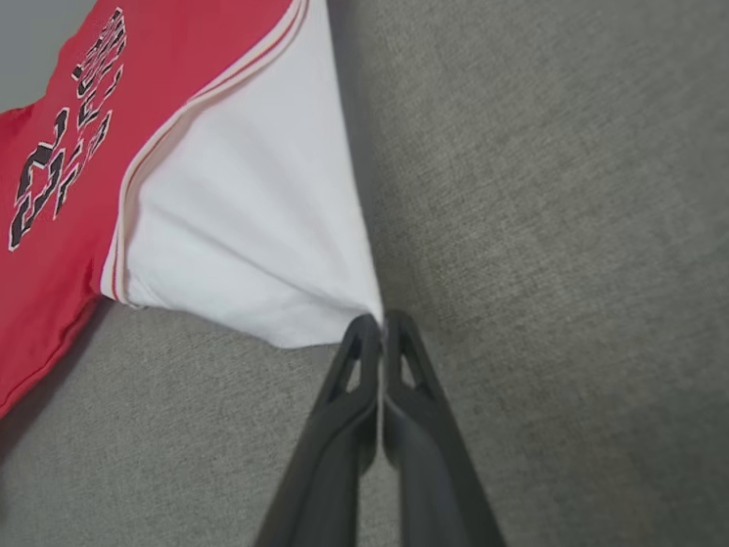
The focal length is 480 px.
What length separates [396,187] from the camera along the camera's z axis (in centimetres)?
12.8

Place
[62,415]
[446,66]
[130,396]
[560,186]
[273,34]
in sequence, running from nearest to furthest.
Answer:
1. [560,186]
2. [446,66]
3. [273,34]
4. [130,396]
5. [62,415]

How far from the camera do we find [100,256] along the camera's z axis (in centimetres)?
19.7

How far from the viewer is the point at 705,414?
0.082m

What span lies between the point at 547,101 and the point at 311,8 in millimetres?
83

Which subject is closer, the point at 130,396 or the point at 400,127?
the point at 400,127

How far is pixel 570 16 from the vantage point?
0.105m

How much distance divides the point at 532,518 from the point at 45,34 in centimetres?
81.2

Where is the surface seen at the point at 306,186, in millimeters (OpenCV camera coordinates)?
(-16, -24, 132)

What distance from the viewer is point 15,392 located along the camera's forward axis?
23.0 centimetres

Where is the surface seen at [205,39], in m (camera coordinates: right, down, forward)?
(-0.060, -0.089, 0.178)

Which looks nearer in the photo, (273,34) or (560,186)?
(560,186)

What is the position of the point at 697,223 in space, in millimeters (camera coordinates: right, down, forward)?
(59, -9, 84)

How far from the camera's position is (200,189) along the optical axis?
0.520ft

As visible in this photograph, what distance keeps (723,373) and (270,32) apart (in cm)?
15.1

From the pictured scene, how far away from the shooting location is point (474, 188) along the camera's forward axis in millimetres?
114

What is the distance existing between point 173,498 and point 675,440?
154 mm

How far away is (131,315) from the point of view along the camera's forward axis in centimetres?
20.4

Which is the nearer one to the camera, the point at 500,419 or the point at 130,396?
the point at 500,419

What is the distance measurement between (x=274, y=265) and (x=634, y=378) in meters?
0.089

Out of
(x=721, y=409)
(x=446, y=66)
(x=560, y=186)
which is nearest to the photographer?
(x=721, y=409)

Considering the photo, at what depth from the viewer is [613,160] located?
0.309ft
